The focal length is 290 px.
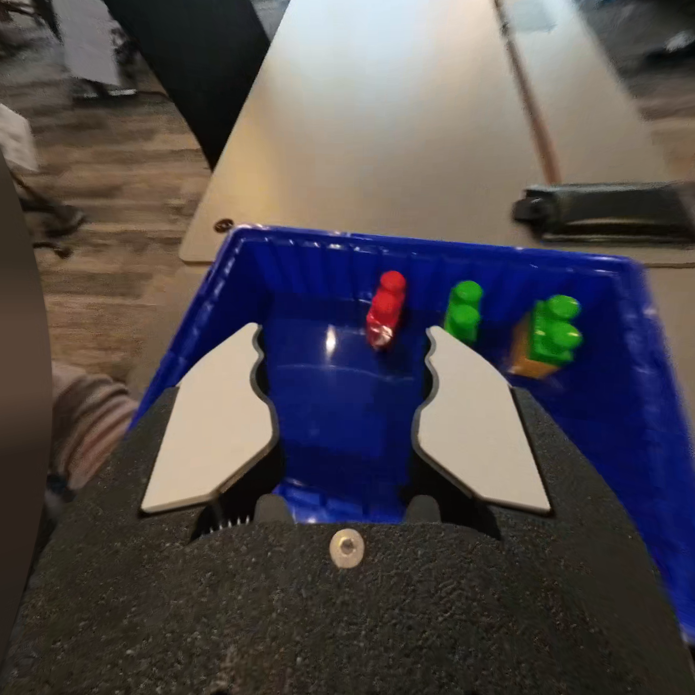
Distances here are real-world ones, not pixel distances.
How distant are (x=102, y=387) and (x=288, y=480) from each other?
0.22 meters

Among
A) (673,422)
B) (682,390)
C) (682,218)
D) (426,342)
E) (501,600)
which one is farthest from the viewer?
(682,218)

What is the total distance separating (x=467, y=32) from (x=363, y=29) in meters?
0.27

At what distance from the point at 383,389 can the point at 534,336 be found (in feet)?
0.54

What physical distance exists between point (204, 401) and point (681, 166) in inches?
94.32

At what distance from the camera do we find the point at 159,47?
646 millimetres

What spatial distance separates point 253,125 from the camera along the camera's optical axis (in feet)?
2.02

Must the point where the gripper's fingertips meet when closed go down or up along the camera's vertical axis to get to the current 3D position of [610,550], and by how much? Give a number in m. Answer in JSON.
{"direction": "down", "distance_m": 0.046}

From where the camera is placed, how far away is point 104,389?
0.31 meters

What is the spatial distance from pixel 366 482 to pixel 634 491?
214mm

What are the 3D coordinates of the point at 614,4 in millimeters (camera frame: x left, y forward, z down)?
(-2098, 2291, -2695)

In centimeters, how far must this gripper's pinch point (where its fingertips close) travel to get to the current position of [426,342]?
4.1

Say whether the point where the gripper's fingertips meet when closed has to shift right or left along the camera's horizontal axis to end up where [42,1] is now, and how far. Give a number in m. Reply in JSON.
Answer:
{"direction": "left", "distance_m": 1.982}

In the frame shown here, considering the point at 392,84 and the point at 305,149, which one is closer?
the point at 305,149

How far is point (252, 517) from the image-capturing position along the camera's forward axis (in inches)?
2.74

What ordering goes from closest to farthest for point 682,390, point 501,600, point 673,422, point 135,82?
point 501,600 < point 673,422 < point 682,390 < point 135,82

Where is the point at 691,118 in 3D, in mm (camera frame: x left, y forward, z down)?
(-1914, 1620, -1272)

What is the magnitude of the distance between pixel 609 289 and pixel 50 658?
0.39m

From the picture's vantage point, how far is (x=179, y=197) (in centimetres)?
176.5

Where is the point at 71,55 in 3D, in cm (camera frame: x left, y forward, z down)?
(194.4, 205.4, -205.7)

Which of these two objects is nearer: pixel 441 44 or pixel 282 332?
pixel 282 332

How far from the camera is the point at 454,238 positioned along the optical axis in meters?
0.42

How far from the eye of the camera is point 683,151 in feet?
4.96

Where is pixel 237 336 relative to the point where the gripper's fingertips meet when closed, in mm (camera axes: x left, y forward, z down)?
(42, -30, 6)

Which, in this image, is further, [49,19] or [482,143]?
[49,19]

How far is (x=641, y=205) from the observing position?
1.323 ft

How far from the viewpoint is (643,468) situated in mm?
213
